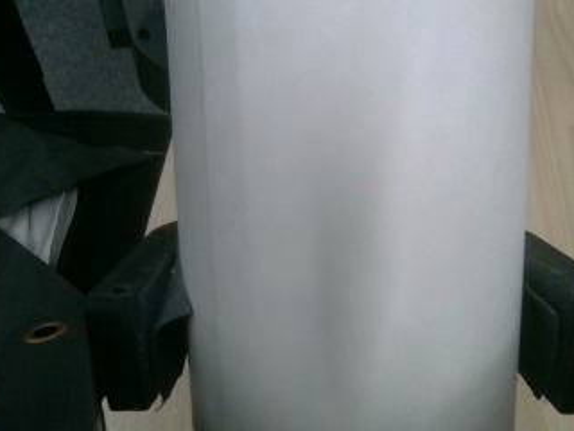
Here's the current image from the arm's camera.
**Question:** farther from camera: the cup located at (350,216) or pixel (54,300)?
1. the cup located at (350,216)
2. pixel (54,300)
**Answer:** 2

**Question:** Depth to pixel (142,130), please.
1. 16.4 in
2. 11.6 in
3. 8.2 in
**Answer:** 1

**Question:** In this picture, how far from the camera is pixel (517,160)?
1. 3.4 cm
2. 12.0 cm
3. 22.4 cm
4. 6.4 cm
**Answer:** 4

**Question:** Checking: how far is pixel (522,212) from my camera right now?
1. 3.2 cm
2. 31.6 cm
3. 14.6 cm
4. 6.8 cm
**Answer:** 4

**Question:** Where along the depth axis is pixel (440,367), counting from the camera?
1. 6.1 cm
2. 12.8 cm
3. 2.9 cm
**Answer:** 1

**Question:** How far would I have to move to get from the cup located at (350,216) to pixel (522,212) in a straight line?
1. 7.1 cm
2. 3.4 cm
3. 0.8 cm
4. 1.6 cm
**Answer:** 2

